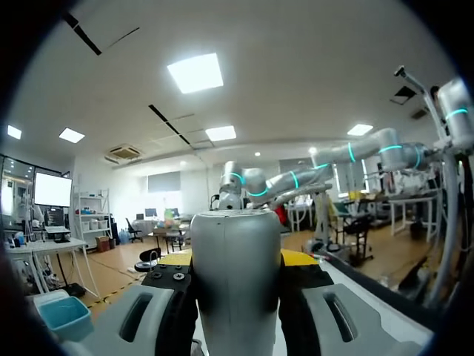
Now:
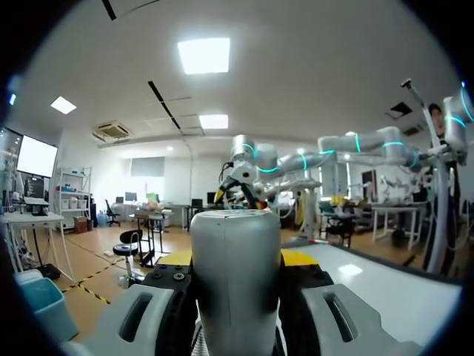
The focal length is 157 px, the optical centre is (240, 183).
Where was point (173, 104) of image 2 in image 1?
[178, 122]
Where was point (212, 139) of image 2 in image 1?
[222, 149]
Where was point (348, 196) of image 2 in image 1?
[366, 190]
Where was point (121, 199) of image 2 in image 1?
[142, 215]
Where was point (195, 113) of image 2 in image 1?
[201, 128]
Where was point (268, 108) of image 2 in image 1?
[271, 113]
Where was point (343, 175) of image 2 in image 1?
[357, 170]
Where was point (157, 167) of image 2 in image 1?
[173, 181]
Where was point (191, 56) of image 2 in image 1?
[183, 77]
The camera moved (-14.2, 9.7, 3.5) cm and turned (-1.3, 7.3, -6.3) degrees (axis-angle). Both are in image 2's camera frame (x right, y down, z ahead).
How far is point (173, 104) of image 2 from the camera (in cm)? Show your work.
In image 1: (178, 122)
Lens distortion: too large to triangulate
Depth ≈ 239.7 cm
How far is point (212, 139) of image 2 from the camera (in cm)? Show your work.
In image 1: (222, 149)
Lens distortion: small
With the camera's turn undone = (222, 149) rotated by (1.3, -7.3, 6.3) degrees = (205, 142)
Shift in x = 205 − 212 = -7 px, too small to triangulate
Depth ≈ 394.2 cm
